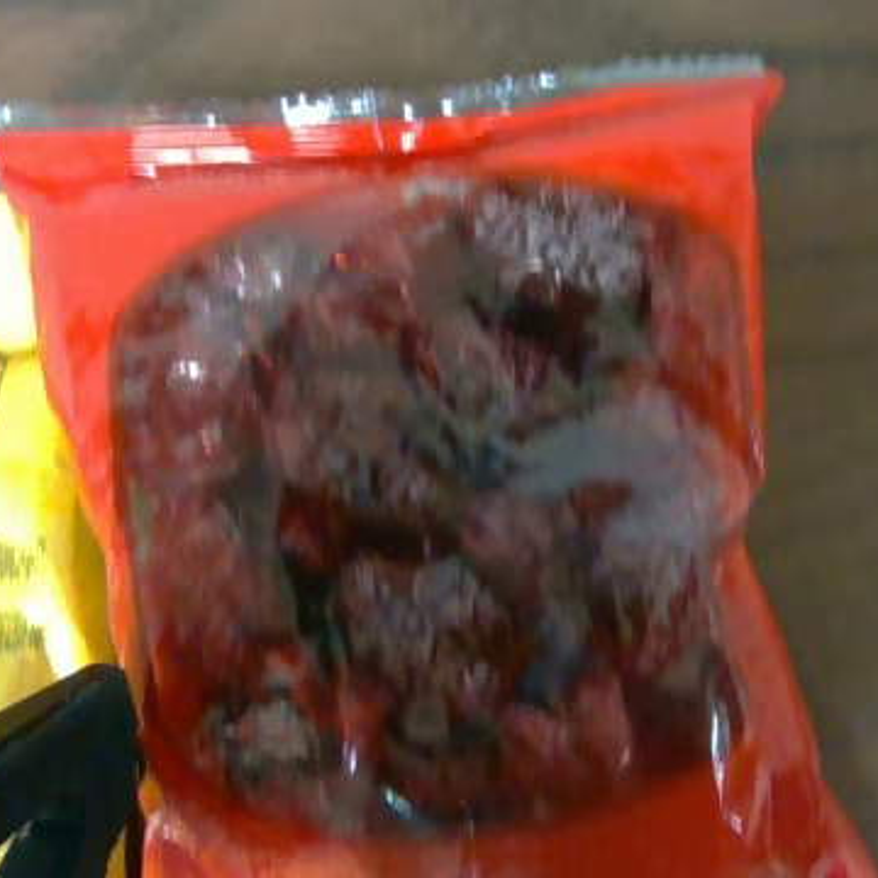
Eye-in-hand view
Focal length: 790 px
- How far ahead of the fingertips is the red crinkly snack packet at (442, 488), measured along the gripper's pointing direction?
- 14 millimetres
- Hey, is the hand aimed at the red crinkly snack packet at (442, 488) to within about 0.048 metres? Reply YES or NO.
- YES
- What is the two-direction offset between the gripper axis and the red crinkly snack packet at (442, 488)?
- 8 millimetres to the left, then 25 millimetres up
